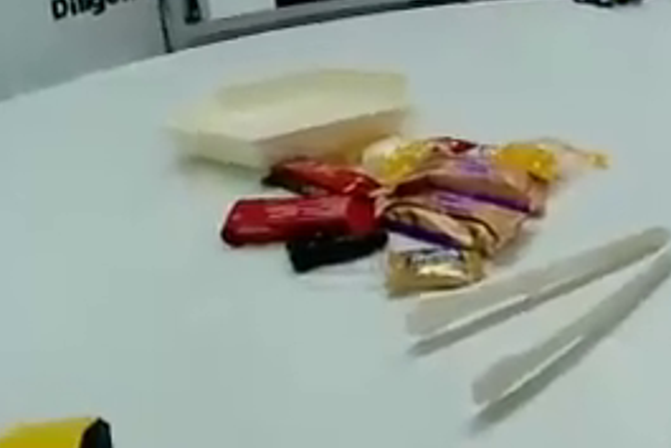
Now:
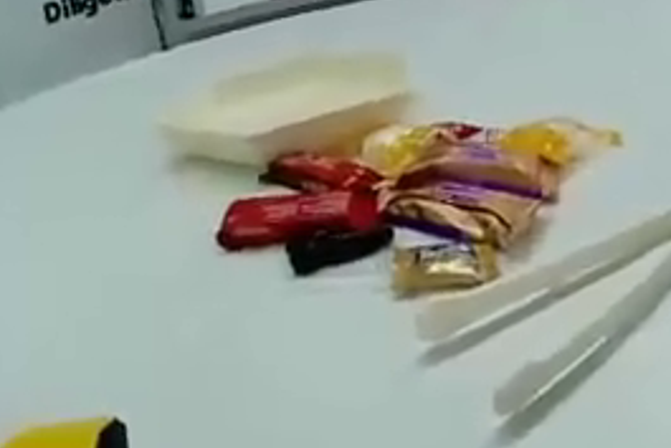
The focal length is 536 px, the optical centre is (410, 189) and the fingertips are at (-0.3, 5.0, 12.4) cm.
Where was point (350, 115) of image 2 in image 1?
[352, 125]
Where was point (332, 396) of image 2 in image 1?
[324, 383]
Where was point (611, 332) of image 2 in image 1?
[584, 335]
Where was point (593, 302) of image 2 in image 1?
[570, 307]
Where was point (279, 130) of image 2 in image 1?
[284, 136]
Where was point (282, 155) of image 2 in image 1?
[285, 160]
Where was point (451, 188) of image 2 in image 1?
[445, 198]
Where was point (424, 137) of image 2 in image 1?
[420, 150]
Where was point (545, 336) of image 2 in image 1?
[522, 336]
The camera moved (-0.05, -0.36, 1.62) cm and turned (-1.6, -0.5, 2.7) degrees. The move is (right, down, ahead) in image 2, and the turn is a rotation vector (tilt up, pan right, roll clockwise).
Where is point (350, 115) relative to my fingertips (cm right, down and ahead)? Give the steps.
In image 1: (352, 125)
Lens distortion: small
Without the rotation = (352, 125) rotated by (1.6, 0.5, -2.7) degrees = (353, 113)
Parallax in x = 353 - 350 = 3 px, too small to triangulate
Estimated depth ~ 34.5 cm
Right of the camera = (x - centre x) * depth / focal length = (350 - 410) * 34.5 / 536 = -3.9 cm
Down from the camera = (y - centre y) * depth / focal length = (115 - 189) * 34.5 / 536 = -4.8 cm
Offset = (right, down, depth) - fingertips = (-3.9, -4.8, 34.5) - (-0.3, 5.0, 12.4) = (-3.6, -9.8, 22.1) cm
Between the fingers? no
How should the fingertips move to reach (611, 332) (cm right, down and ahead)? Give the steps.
In image 1: (584, 335)
Lens distortion: too large to triangulate
Estimated depth ~ 18.2 cm
Right of the camera ~ 7.4 cm
Down from the camera ~ 5.3 cm
Offset = (right, down, depth) - fingertips = (7.4, 5.3, 18.2) - (-0.3, 5.0, 12.4) = (7.7, 0.3, 5.8) cm
Between the fingers? no
